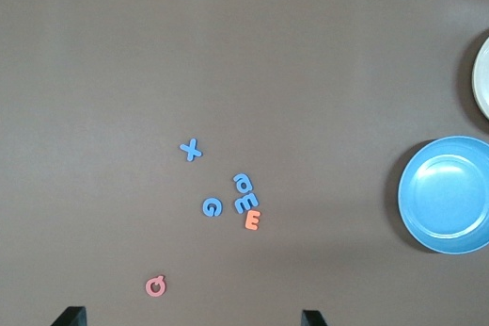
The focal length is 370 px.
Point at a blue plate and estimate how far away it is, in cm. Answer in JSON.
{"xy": [455, 187], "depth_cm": 62.1}
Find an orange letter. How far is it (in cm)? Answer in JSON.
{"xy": [253, 216], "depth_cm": 61.9}
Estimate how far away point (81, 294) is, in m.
0.63
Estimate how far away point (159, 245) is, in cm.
62.7
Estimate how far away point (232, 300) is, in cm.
63.2
